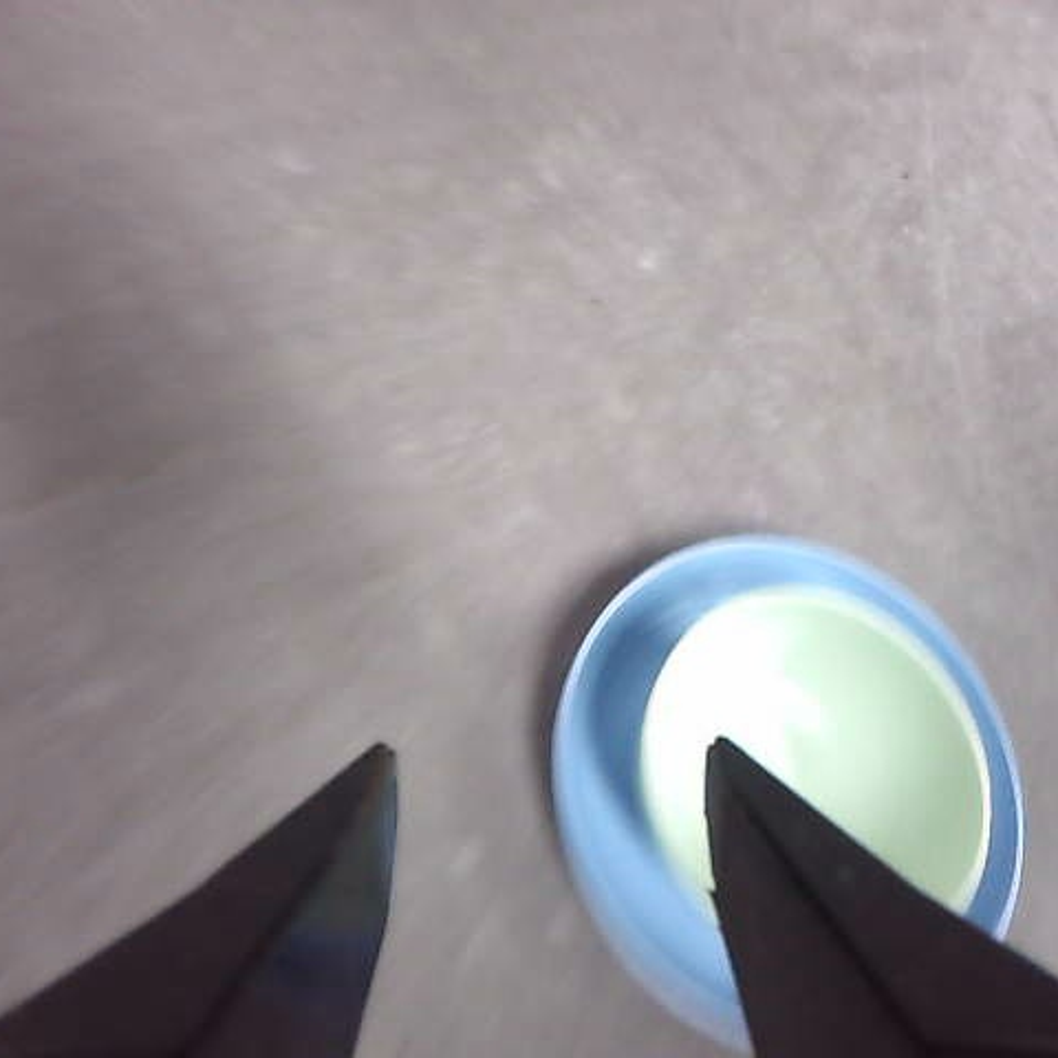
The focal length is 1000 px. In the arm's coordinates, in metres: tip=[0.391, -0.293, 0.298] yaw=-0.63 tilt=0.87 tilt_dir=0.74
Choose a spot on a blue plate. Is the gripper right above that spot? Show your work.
Blue plate: pixel (657, 931)
Going straight down, the gripper lands at: (384, 967)
Gap right in the image ≈ 0.101 m
Gap up in the image ≈ 0.014 m
Image right, in the arm's axes = (cos(yaw), sin(yaw)) = (cos(-0.63), sin(-0.63)) = (0.808, -0.589)
Image up, in the arm's axes = (-sin(yaw), cos(yaw)) = (0.589, 0.808)
Move = gap right * image right + gap up * image up = 0.101 * (0.808, -0.589) + 0.014 * (0.589, 0.808) = (0.090, -0.048) m
Target = tip + move = (0.391, -0.293) + (0.090, -0.048) = (0.481, -0.341) m
Length of the move = sqrt(0.090^2 + (-0.048)^2) = 0.102 m
Lined up (within 0.02 m)? 0.102 >= 0.02, so no
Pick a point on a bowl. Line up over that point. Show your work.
Bowl: pixel (765, 640)
Going straight down, the gripper lands at: (384, 967)
Gap right in the image ≈ 0.148 m
Gap up in the image ≈ 0.126 m
Image right, in the arm's axes = (cos(yaw), sin(yaw)) = (cos(-0.63), sin(-0.63)) = (0.808, -0.589)
Image up, in the arm's axes = (-sin(yaw), cos(yaw)) = (0.589, 0.808)
Move = gap right * image right + gap up * image up = 0.148 * (0.808, -0.589) + 0.126 * (0.589, 0.808) = (0.194, 0.015) m
Target = tip + move = (0.391, -0.293) + (0.194, 0.015) = (0.585, -0.278) m
Length of the move = sqrt(0.194^2 + 0.015^2) = 0.195 m
Lined up before moving (within 0.02 m)? 0.195 >= 0.02, so no
